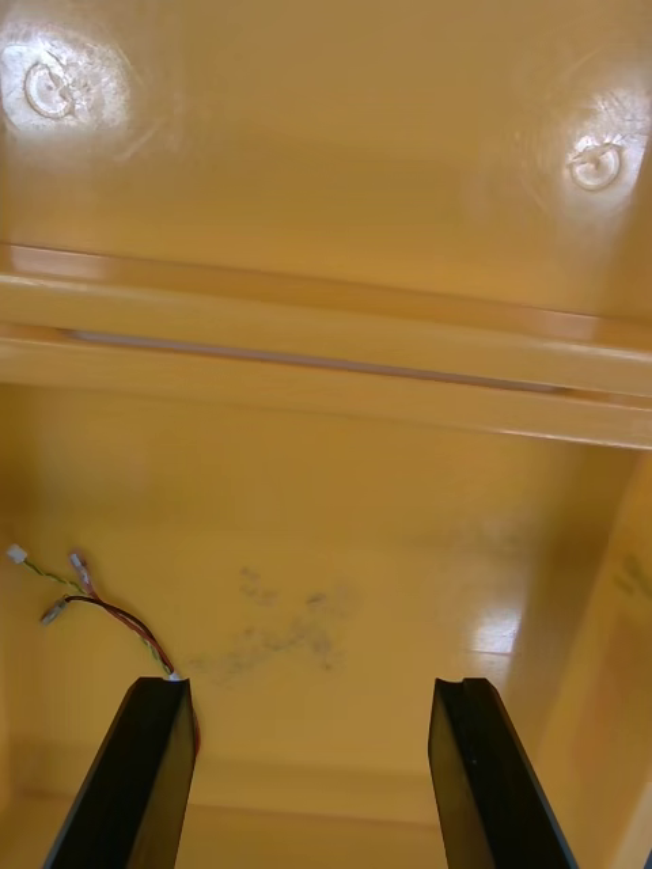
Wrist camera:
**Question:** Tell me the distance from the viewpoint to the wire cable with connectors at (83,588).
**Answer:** ~26 centimeters

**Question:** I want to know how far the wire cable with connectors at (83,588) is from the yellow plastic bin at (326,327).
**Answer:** ~19 centimeters

